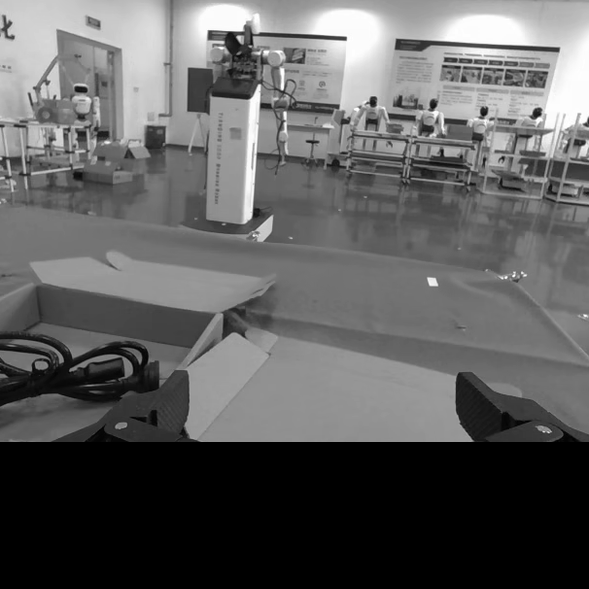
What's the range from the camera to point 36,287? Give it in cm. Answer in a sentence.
Point 36,287 sits about 48 centimeters away.
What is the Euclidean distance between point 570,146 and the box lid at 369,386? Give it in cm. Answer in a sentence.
They're about 639 centimeters apart.
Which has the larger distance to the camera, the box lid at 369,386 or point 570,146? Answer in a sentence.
That would be point 570,146.
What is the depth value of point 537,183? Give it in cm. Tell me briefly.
578 centimeters, roughly.
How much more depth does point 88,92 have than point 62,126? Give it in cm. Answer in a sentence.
That's about 107 centimeters.
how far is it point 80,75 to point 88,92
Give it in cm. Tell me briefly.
About 26 centimeters.
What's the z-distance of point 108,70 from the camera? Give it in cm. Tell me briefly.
Maybe 607 centimeters.
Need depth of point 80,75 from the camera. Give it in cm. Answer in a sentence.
It's roughly 553 centimeters from the lens.
